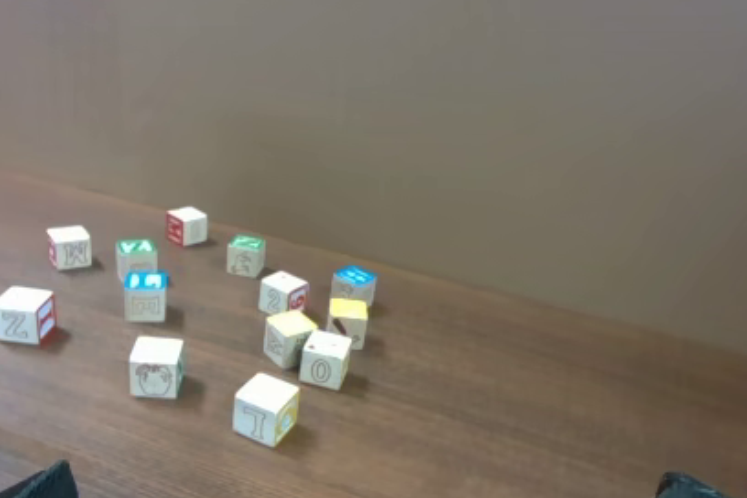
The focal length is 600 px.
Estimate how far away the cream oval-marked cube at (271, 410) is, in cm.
37.3
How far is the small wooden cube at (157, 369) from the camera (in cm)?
38.6
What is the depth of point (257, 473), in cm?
34.4
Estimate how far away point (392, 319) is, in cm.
53.6
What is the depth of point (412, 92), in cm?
57.4
